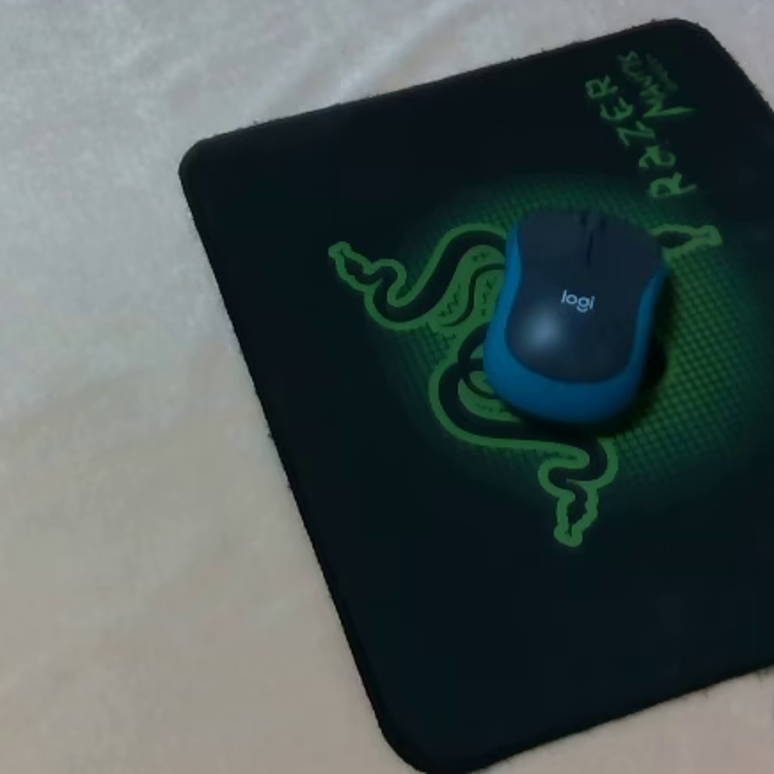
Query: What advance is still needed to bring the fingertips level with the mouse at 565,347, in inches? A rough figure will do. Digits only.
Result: 10
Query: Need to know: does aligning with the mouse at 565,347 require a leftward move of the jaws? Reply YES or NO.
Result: NO
